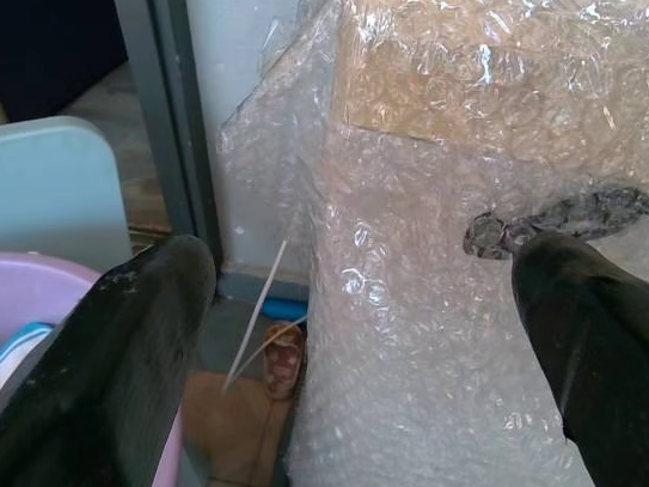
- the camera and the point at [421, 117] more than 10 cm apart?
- yes
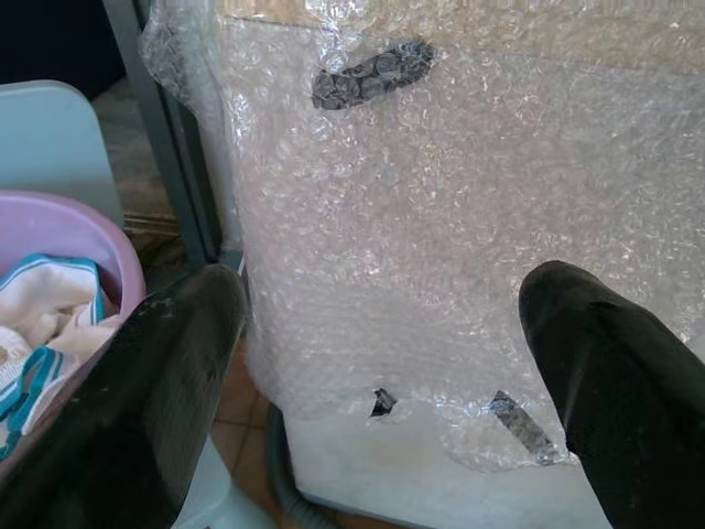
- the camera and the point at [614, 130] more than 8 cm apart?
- yes
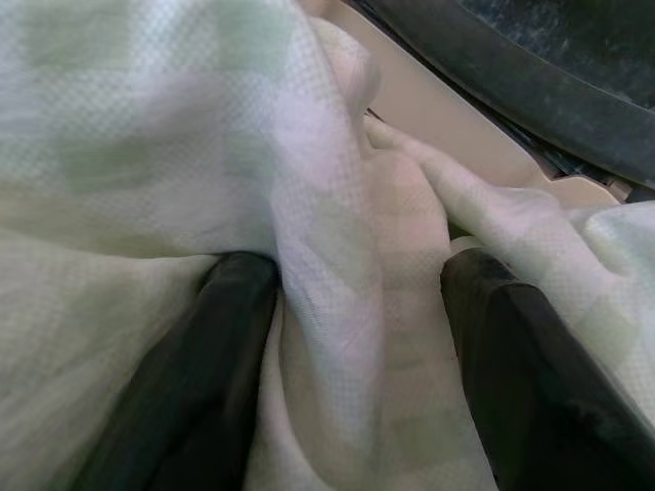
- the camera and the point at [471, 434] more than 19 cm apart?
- no
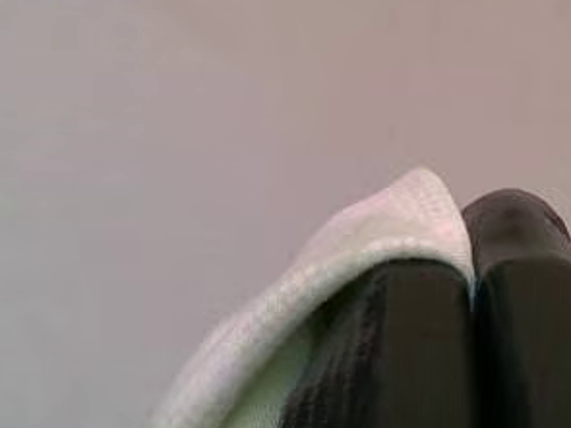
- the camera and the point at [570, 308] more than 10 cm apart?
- no
